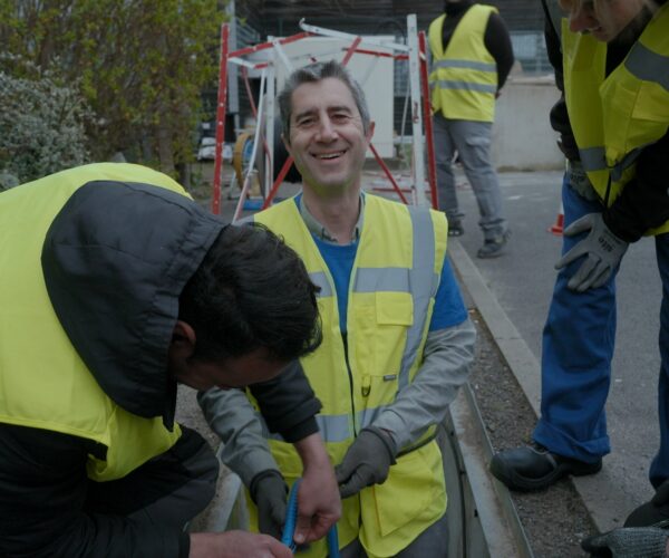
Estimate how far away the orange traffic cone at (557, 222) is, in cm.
721.5
